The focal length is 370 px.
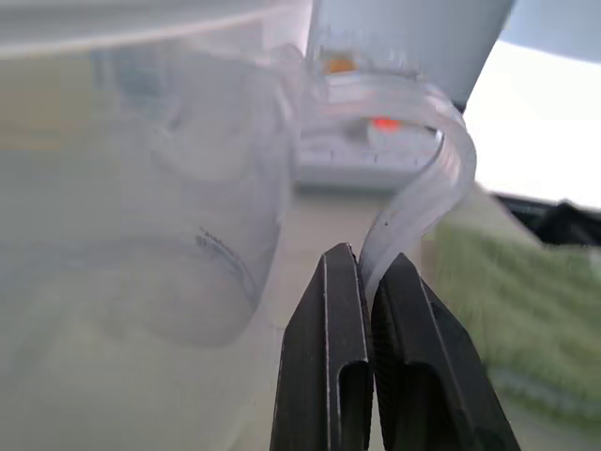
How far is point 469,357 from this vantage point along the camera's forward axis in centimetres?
6.0

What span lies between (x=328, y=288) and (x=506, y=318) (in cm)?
18.8

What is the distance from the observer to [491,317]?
8.21 inches

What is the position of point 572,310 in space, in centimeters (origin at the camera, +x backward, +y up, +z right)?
(-23.4, -5.5, 17.7)

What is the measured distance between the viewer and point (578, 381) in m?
0.19

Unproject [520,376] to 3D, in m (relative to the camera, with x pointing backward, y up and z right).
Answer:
(-0.190, -0.078, 0.117)

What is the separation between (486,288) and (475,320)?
3.6cm

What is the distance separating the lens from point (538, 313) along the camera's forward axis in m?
0.23

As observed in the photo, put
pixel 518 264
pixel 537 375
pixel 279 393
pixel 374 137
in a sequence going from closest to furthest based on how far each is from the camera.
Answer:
pixel 279 393, pixel 537 375, pixel 518 264, pixel 374 137

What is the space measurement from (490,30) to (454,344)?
35.32 inches

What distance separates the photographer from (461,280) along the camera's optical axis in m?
0.24

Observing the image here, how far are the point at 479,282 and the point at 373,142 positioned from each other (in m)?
0.18

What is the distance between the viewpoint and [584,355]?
0.20m

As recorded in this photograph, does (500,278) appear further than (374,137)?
No

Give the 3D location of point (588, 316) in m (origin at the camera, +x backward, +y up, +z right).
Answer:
(-0.232, -0.058, 0.186)

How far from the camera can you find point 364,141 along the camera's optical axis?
362mm

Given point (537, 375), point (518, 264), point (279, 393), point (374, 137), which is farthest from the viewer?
point (374, 137)

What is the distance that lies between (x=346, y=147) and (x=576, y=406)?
0.24 metres

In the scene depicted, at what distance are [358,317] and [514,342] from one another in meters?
0.18

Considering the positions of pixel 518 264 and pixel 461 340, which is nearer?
pixel 461 340

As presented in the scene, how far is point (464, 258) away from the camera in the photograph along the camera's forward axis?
25.5 cm

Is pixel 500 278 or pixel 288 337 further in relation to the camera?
pixel 500 278

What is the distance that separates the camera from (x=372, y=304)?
0.07 m
